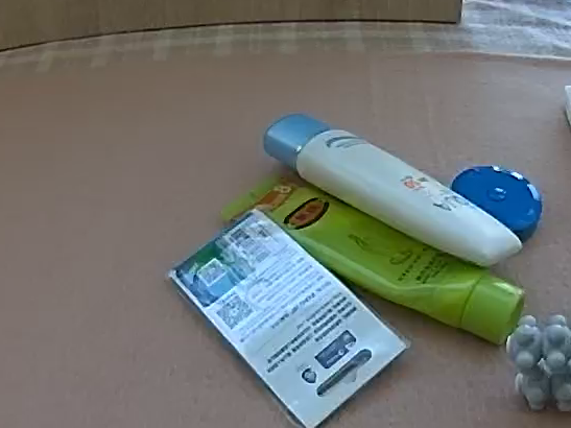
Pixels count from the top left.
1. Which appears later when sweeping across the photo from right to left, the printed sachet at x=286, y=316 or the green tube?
The printed sachet.
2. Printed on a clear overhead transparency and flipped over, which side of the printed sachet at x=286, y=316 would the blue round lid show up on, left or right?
Left.
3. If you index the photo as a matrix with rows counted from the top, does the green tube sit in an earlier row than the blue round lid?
No.
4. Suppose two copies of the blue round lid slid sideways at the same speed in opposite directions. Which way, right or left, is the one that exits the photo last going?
Left.
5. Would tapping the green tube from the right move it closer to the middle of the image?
Yes.
